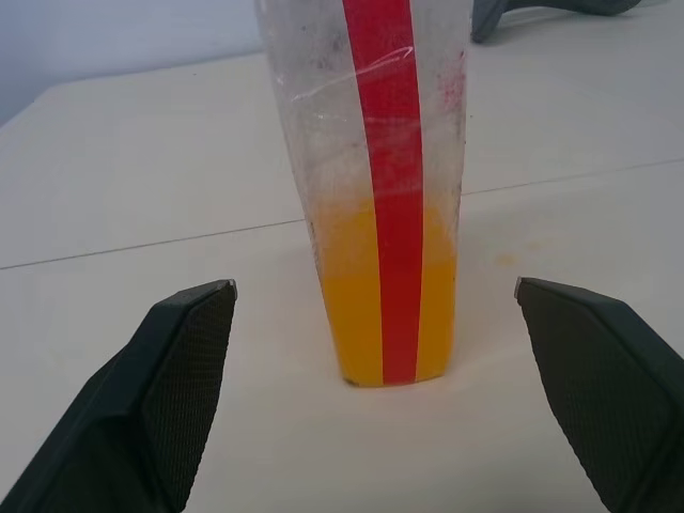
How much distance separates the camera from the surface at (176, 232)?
Around 24.9 centimetres.

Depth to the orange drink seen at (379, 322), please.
13.5 centimetres, roughly.

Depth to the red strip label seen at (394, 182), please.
Looks like 10.8 centimetres.

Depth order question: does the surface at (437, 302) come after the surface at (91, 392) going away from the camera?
yes

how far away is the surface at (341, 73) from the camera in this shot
Looks like 9.6 centimetres.

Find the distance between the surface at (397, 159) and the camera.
It's 10.5 centimetres away.

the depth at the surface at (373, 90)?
Maybe 9.7 centimetres.

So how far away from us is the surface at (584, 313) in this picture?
Roughly 7.5 centimetres.

